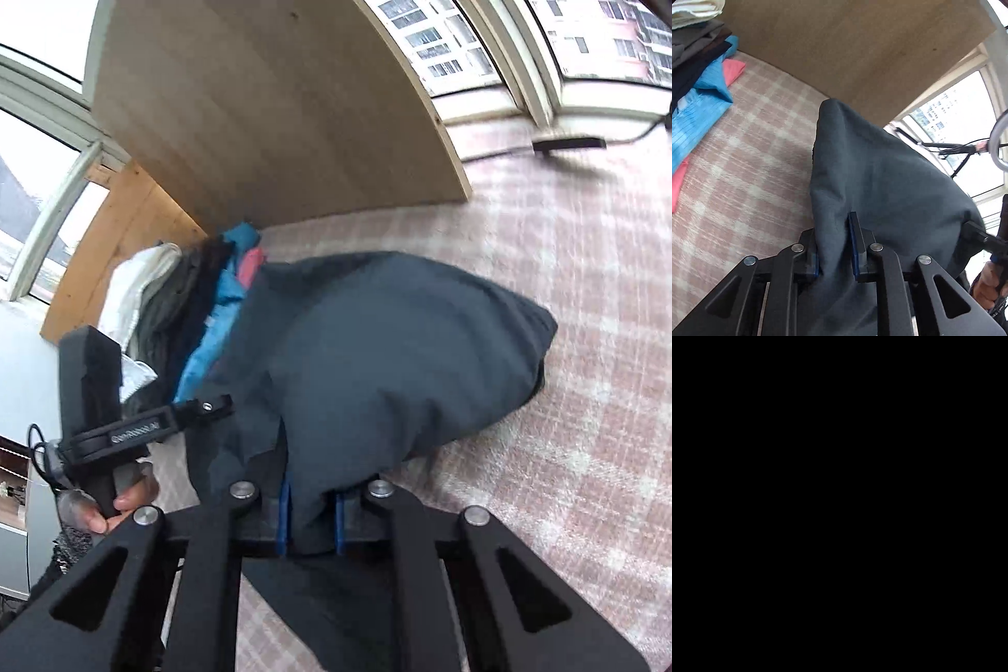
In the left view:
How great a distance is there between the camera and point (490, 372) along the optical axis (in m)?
0.121

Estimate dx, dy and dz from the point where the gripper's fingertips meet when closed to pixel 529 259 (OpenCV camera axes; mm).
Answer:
(160, -100, 81)

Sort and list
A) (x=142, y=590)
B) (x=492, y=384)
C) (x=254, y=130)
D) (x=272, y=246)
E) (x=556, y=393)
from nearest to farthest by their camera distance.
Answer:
(x=142, y=590) → (x=492, y=384) → (x=556, y=393) → (x=254, y=130) → (x=272, y=246)

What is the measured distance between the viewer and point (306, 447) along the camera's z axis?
0.295 feet

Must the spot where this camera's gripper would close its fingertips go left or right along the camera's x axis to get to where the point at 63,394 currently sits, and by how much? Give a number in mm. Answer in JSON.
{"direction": "left", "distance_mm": 182}

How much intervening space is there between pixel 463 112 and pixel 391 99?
6.10 inches

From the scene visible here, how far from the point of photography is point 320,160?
32.4cm

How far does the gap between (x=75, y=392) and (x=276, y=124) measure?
331 millimetres

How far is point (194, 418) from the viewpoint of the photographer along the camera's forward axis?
0.591 ft

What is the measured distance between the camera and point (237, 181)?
43.3 centimetres

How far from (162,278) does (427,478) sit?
43.0cm

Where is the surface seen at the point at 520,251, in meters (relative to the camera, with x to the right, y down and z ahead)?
(0.147, -0.067, 0.216)

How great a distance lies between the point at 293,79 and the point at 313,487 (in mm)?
329

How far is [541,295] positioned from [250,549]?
22.8cm

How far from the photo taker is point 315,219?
420 millimetres

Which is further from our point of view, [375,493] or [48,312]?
[48,312]

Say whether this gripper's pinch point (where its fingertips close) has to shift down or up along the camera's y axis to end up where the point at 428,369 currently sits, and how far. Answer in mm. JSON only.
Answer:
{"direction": "up", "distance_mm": 28}

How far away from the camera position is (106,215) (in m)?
0.545

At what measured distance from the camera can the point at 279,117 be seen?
0.942 ft

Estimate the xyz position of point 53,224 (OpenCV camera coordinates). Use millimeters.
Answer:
(-644, -271, 486)

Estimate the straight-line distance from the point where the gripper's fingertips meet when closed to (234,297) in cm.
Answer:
34.9

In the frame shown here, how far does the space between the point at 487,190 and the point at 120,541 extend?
339 millimetres

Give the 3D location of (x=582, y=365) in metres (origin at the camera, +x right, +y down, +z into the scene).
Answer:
(0.159, 0.017, 0.159)

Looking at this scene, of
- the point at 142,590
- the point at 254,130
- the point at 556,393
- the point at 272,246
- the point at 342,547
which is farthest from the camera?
the point at 272,246

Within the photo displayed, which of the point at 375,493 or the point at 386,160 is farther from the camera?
the point at 386,160

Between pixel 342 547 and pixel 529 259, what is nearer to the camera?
pixel 342 547

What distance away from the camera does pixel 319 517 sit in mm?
79
